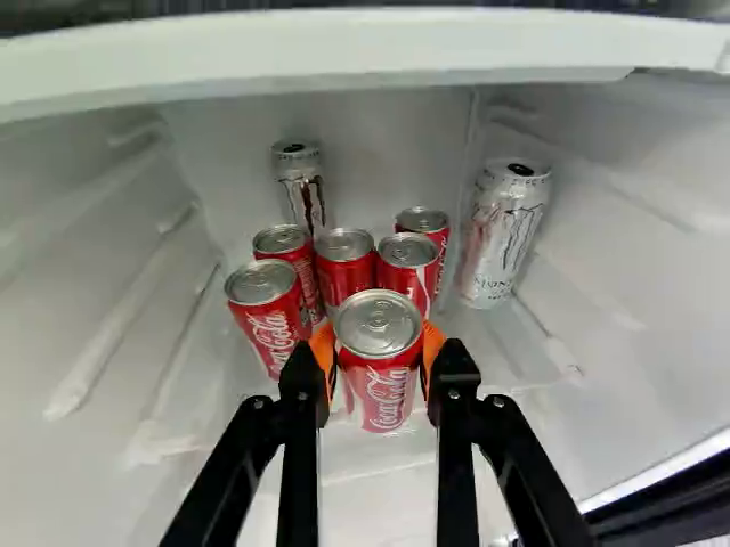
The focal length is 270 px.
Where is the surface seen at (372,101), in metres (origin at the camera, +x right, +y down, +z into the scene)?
(-0.004, -0.215, 0.319)

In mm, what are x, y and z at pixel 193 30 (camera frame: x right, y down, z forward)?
(-53, -74, 77)

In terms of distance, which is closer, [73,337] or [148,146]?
[73,337]

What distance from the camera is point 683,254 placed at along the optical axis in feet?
0.54

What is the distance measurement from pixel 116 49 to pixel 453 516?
172mm

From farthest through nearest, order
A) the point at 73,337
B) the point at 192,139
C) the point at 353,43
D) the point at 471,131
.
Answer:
the point at 471,131 → the point at 192,139 → the point at 73,337 → the point at 353,43

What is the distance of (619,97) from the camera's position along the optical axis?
7.23 inches

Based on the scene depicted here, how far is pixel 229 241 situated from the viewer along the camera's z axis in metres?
0.39

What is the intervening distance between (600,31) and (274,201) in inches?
13.81

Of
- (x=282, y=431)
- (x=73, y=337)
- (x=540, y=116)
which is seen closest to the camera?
(x=282, y=431)

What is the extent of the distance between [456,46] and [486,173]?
0.17 metres

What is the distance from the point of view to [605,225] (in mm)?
212

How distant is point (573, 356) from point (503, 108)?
27.6cm

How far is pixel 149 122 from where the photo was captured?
27.3 cm

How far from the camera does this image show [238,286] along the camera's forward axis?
20.5cm

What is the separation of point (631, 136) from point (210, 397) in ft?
1.50

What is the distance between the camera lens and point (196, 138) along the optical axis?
0.31 metres

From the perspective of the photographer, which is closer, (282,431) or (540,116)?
(282,431)

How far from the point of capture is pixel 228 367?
1.232 feet

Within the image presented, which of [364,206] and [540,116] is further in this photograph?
[364,206]

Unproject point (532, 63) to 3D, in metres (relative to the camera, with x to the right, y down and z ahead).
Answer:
(0.057, -0.081, 0.098)

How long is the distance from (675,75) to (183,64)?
0.25 m

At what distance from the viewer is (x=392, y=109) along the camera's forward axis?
0.33m
